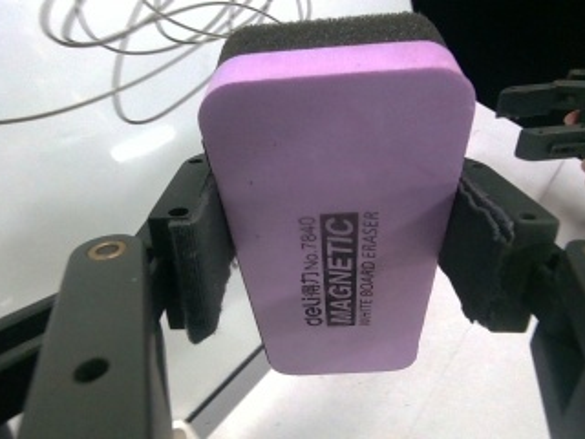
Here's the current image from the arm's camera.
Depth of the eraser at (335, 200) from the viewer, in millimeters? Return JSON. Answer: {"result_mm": 92}
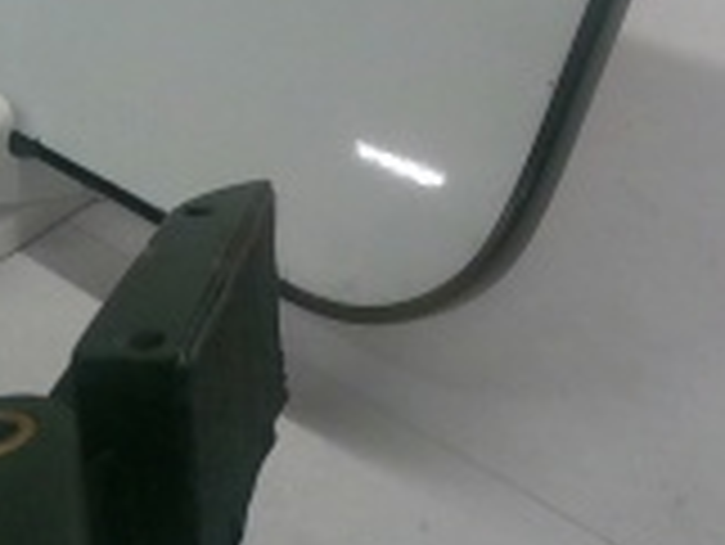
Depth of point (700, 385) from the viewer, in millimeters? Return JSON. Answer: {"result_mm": 189}
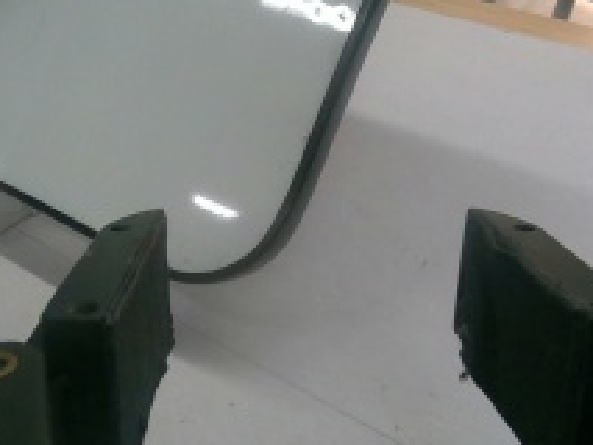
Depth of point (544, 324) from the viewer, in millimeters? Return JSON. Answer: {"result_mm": 78}
